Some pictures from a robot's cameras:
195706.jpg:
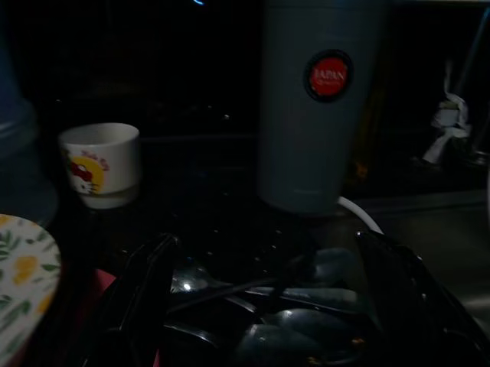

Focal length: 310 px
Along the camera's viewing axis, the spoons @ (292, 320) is 22.9 centimetres out.
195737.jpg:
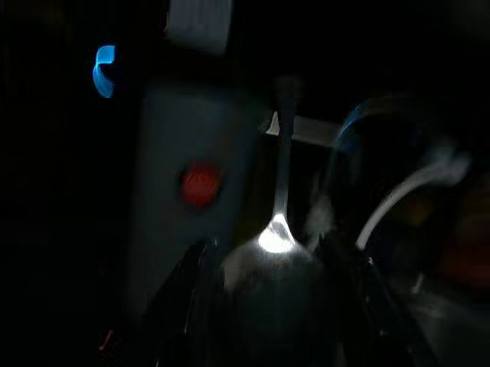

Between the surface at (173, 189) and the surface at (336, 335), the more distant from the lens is the surface at (173, 189).
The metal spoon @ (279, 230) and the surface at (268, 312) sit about 2.7 centimetres from each other.
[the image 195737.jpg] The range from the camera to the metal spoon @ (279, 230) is 11.0 centimetres.
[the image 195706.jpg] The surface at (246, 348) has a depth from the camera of 20.8 centimetres.
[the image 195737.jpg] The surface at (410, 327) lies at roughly 6.7 centimetres from the camera.
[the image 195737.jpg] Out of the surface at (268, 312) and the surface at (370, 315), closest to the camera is the surface at (370, 315).
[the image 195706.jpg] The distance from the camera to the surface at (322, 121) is 31.8 centimetres.
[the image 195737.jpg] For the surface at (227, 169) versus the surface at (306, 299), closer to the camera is the surface at (306, 299).
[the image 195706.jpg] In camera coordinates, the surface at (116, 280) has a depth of 7.9 centimetres.
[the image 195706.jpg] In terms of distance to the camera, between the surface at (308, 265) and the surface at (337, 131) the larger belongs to the surface at (337, 131).
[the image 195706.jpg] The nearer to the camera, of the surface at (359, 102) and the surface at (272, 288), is the surface at (272, 288).
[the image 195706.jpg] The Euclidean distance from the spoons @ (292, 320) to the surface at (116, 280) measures 18.1 centimetres.
